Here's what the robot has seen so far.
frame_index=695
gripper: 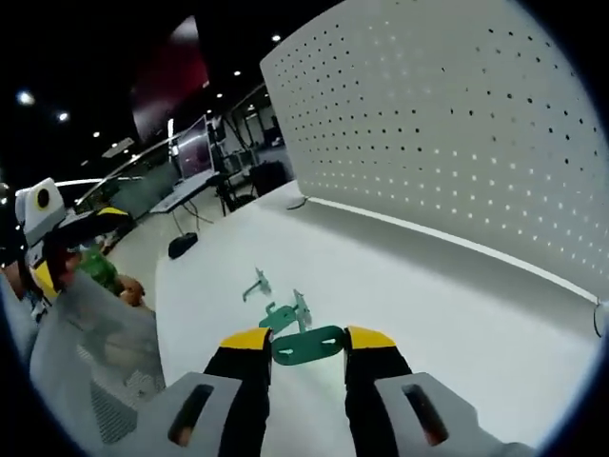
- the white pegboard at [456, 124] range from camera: 6 inches
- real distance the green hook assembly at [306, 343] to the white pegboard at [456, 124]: 10 inches
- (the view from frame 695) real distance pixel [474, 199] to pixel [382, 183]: 6 inches
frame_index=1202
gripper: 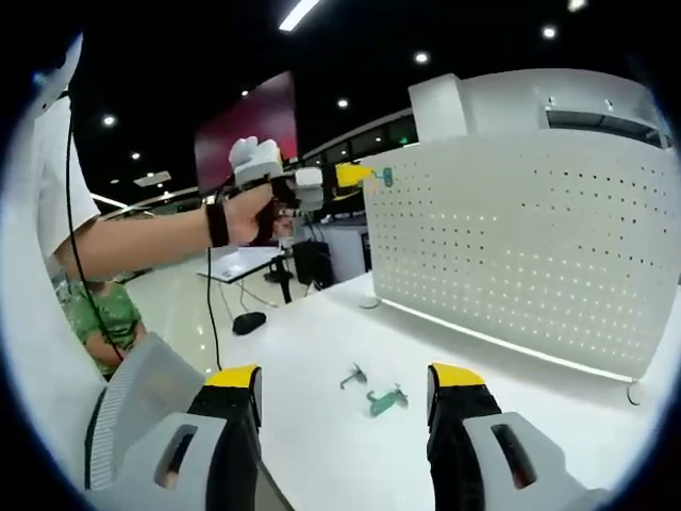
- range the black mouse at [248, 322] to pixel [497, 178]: 24 inches
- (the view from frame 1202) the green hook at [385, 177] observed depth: 18 inches
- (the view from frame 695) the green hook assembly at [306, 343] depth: 4 inches
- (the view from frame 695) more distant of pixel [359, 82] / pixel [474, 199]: pixel [359, 82]
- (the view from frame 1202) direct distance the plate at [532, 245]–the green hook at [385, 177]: 13 inches
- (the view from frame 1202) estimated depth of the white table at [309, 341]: 18 inches
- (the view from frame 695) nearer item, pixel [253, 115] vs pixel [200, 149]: pixel [200, 149]
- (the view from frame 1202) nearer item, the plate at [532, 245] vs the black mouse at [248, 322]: the plate
